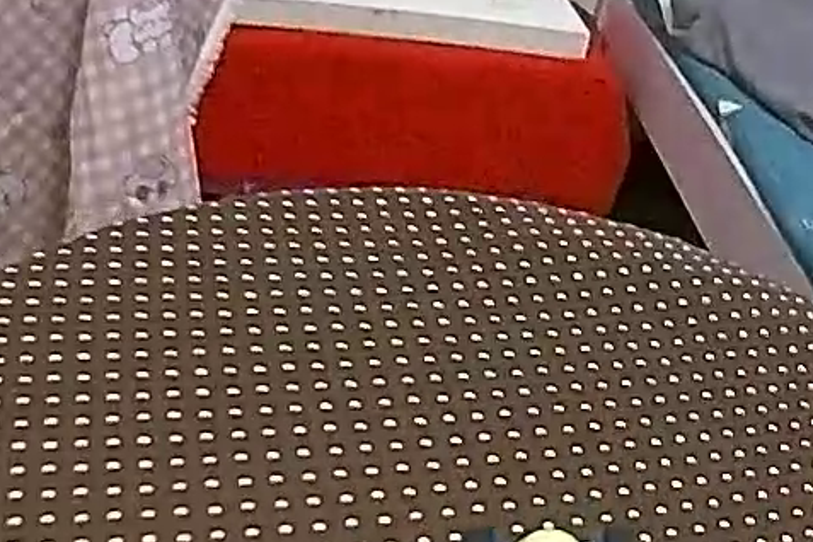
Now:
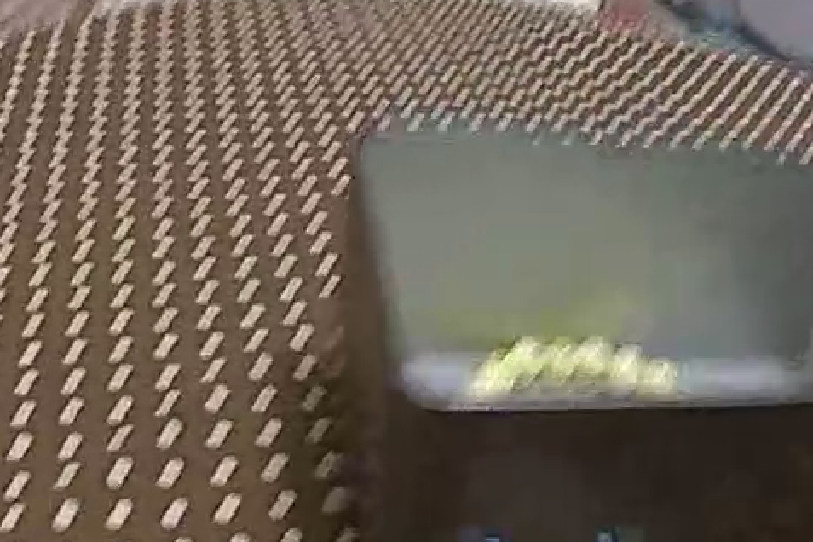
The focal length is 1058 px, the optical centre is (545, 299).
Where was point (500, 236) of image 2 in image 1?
out of view
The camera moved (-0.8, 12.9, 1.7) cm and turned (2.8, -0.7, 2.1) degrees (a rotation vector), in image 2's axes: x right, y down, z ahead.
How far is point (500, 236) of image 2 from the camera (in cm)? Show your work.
In image 1: out of view, so can't triangulate
Depth ~ 25.2 cm
